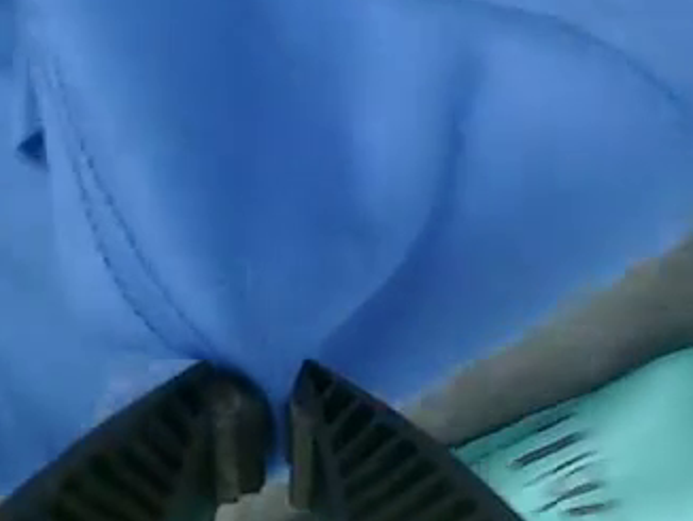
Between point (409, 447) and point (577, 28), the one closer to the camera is point (409, 447).
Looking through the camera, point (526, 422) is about ten inches away.
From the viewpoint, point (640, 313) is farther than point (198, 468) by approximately five inches.
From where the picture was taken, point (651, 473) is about nine inches away.
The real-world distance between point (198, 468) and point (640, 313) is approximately six inches.
